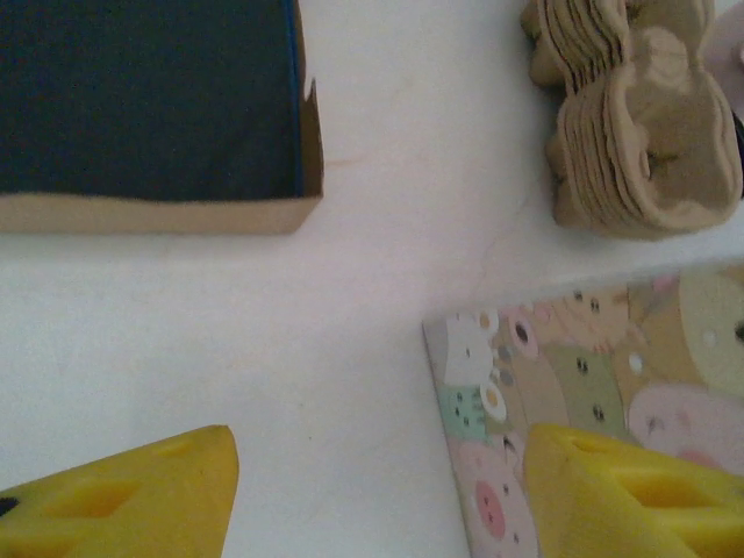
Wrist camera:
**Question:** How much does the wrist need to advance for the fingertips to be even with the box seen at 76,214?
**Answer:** 107 millimetres.

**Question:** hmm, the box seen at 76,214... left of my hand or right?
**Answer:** Left.

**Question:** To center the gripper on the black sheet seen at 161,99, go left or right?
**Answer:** Left.

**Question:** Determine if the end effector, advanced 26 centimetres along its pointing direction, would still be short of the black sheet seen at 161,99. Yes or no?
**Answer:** No.

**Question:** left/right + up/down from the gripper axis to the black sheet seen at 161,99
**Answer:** Left by 107 millimetres and up by 55 millimetres.

